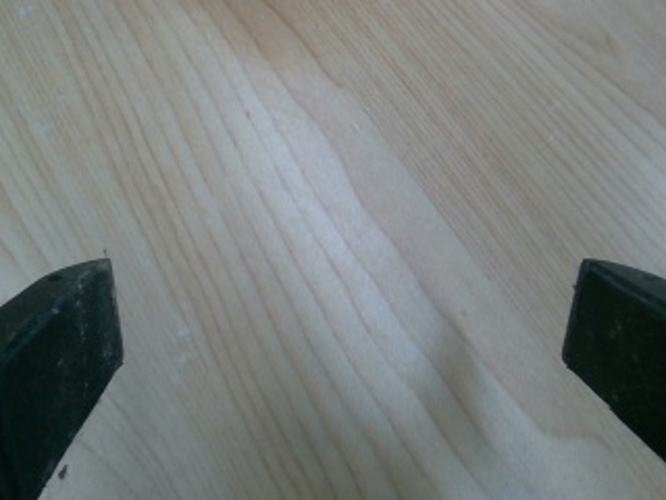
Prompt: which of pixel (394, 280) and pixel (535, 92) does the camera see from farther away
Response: Pixel (535, 92) is further away.

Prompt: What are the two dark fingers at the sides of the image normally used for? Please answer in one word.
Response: Gripping

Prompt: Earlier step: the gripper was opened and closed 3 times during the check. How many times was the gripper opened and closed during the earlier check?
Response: 3 times

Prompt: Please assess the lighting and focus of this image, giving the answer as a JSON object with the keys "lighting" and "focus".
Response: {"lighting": "soft, with a pale sheen on the surface", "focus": "slightly soft"}

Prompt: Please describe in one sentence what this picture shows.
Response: The picture shows a close view of a light-coloured surface with a wood-grain pattern, with a dark gripper finger visible at each side.

